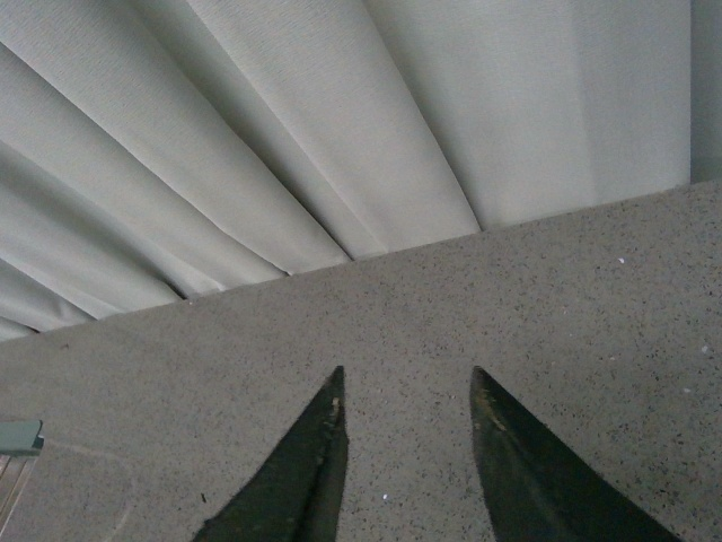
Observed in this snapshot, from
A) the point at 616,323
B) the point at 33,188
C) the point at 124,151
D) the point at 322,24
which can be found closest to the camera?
the point at 322,24

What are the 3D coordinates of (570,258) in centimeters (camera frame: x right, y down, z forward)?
(16.6, -1.5, 35.5)

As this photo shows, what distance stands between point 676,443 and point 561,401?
0.066 meters

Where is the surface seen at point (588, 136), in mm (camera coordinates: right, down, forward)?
(156, -97, 307)

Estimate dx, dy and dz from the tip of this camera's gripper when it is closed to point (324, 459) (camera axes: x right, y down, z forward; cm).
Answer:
(-1.4, 0.8, -2.6)

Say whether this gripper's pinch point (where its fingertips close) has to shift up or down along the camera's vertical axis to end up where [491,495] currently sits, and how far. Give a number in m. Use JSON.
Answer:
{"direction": "down", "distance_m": 0.019}

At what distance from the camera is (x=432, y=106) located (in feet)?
1.116

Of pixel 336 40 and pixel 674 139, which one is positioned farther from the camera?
pixel 674 139

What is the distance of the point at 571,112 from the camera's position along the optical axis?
294mm

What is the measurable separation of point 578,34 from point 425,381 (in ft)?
0.844

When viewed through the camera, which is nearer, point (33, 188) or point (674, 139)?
point (674, 139)

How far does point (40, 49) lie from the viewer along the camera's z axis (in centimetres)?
27.9

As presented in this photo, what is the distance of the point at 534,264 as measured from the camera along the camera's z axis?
14.47 inches

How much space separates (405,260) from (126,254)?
1.193 feet

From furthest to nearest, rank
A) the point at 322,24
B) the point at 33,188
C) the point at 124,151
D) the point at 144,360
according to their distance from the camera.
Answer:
the point at 144,360
the point at 33,188
the point at 124,151
the point at 322,24

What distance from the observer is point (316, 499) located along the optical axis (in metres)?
0.072

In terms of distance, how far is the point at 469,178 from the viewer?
39.1 cm

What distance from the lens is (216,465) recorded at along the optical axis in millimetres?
423

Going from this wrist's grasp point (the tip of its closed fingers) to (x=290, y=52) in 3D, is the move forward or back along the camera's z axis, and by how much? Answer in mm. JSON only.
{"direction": "forward", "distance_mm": 170}

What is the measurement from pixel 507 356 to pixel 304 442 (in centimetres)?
29.4

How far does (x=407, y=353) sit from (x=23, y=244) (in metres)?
0.473

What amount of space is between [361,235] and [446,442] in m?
0.210

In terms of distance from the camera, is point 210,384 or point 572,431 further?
point 210,384

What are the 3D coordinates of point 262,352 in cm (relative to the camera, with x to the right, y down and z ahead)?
(-10.4, 8.0, 47.2)

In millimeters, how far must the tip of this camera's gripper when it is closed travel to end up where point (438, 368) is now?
274

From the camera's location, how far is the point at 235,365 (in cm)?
48.2

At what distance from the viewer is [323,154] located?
339mm
